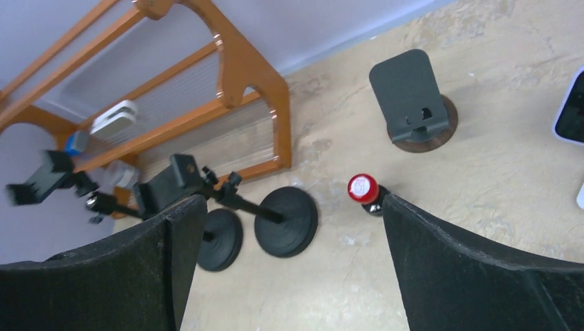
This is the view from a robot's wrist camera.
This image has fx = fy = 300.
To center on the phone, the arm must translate right.
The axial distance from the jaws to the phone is 119 millimeters.
